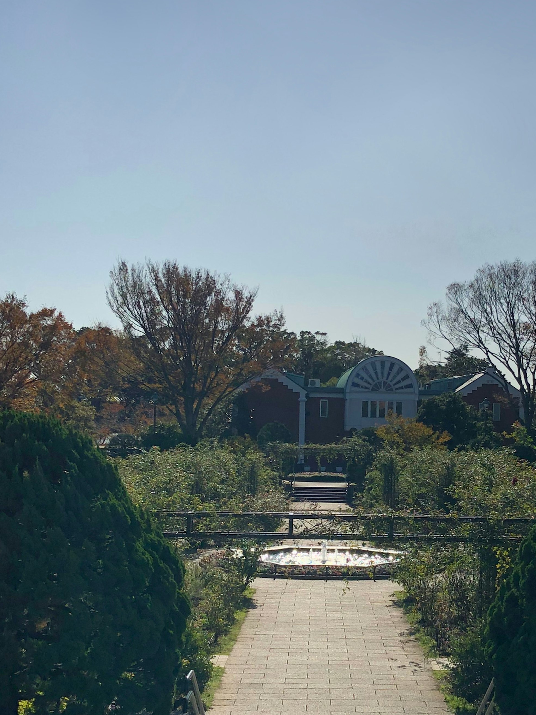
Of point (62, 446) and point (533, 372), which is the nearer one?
point (62, 446)

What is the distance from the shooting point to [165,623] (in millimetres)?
5799

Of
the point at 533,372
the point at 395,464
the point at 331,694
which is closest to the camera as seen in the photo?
the point at 331,694

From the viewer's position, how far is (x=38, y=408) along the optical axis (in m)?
32.0

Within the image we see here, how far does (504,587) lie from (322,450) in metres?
32.9

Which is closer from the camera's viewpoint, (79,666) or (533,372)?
(79,666)

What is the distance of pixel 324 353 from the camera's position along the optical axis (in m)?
71.4

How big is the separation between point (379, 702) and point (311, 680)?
1027mm

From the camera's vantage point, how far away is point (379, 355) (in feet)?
149

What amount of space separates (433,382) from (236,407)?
12.2 metres

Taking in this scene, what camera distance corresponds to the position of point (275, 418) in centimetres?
4456

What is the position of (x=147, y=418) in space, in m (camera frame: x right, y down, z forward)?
(-7.32, 3.81, 51.56)

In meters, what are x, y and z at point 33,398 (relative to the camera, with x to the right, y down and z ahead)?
(-8.73, 1.61, 31.95)

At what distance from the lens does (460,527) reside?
10498 mm

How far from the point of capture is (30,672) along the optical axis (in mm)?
5433

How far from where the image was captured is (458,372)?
6221cm

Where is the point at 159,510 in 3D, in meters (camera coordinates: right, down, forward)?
(-1.88, 2.69, 14.54)

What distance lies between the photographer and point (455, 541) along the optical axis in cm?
1124

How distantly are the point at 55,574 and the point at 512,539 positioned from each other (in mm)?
5929

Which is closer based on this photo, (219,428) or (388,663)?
(388,663)

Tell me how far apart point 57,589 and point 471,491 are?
7414mm

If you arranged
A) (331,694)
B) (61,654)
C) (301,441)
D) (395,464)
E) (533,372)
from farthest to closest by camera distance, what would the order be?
(301,441)
(533,372)
(395,464)
(331,694)
(61,654)

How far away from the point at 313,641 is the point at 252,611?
2001 mm
